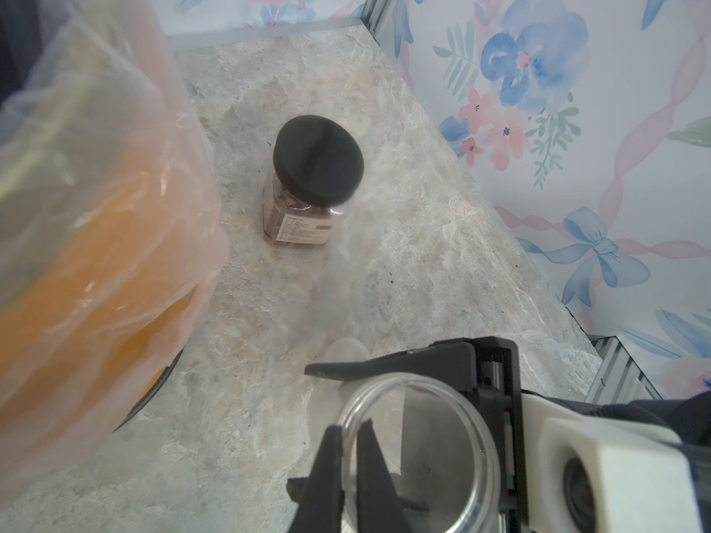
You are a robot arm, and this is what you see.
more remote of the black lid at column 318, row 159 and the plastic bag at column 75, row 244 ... The black lid
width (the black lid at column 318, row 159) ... 8.2 cm
